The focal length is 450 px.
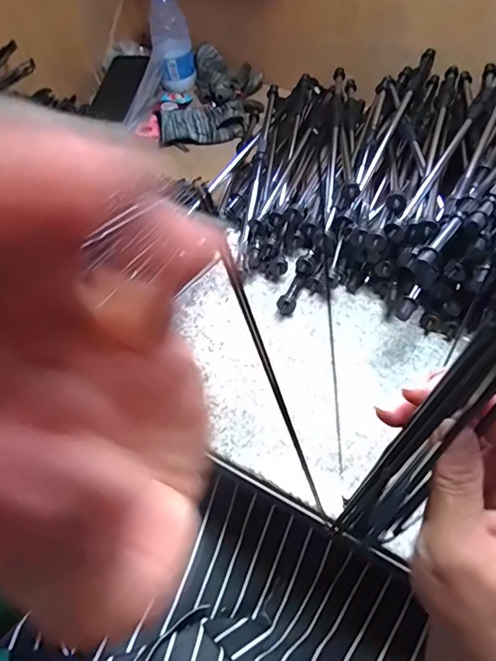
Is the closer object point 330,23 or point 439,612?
point 439,612

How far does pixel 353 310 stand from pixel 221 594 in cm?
33.9

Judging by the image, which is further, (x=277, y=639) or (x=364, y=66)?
(x=364, y=66)

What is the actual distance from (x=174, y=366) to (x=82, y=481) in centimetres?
5.3

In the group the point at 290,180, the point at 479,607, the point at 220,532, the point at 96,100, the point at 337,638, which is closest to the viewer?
the point at 479,607

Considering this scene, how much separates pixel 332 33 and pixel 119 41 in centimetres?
38.7

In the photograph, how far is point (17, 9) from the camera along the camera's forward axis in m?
0.588

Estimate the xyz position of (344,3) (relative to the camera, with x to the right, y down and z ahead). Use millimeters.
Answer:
(133, -448, 613)

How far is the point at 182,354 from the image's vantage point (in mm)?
122

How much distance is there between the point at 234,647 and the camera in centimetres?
46.7

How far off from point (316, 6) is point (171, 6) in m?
0.228

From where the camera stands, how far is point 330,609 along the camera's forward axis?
45.7cm

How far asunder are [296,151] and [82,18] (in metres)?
0.422

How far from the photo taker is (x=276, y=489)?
0.370 metres

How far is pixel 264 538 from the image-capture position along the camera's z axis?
1.693 ft

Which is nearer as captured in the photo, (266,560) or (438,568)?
(438,568)

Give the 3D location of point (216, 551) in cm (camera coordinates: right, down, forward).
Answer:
(-3.4, 24.4, 49.2)

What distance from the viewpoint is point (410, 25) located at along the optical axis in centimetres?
59.4

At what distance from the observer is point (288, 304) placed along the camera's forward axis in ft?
1.501

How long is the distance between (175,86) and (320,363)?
0.591 meters

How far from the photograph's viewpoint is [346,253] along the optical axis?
1.551 feet

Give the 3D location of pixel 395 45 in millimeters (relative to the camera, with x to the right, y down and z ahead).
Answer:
(204, -394, 618)

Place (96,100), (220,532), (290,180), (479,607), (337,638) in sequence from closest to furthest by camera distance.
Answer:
(479,607), (337,638), (220,532), (290,180), (96,100)
